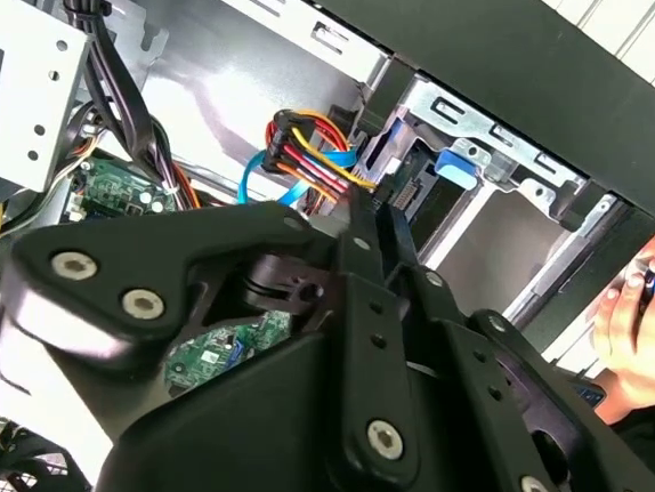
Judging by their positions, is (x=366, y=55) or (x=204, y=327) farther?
(x=366, y=55)

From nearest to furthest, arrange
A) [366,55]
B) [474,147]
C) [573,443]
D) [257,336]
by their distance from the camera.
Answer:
1. [573,443]
2. [366,55]
3. [474,147]
4. [257,336]

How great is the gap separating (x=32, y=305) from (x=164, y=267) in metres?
0.021

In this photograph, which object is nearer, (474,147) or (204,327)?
(204,327)

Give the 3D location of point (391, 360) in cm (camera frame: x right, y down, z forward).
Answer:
(1.2, 2.1, 8.2)

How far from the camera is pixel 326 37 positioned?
0.142 m

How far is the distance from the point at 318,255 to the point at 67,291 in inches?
2.58

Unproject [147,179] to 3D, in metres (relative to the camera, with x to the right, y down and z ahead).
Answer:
(-0.126, -0.047, 0.321)

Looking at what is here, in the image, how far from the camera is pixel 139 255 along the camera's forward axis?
0.262ft

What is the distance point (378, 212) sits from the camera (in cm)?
16.8

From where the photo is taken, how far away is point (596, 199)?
175mm

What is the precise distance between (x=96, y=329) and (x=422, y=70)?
0.409 feet

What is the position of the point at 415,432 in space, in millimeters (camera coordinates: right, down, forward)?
(14, 29, 69)

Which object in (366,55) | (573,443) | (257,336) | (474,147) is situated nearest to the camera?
(573,443)

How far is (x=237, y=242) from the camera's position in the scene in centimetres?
9.7

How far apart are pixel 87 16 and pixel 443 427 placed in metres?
0.180

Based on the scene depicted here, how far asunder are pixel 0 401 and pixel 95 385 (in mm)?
26

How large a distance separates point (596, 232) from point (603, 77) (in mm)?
64

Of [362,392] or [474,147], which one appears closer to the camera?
[362,392]

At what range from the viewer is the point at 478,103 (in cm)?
15.1

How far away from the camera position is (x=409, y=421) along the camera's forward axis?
70mm

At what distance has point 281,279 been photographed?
115 millimetres

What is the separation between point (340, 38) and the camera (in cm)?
14.2
